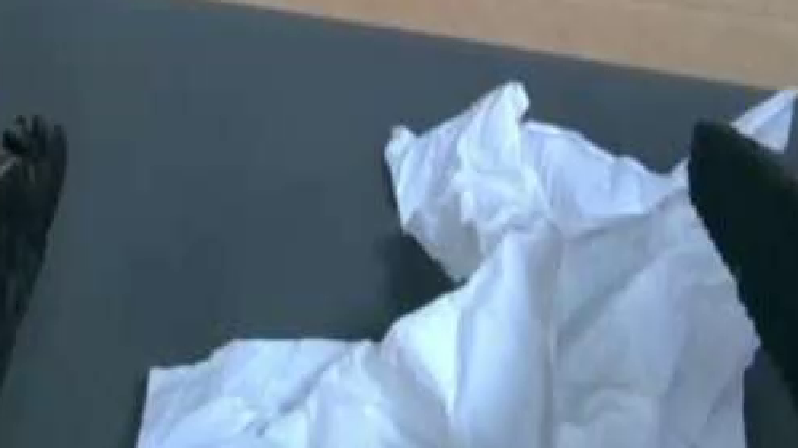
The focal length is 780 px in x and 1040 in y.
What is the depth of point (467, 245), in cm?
16.5
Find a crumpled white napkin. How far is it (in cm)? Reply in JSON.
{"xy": [514, 428], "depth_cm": 13.0}
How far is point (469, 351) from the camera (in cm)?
13.1
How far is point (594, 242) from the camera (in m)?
0.157
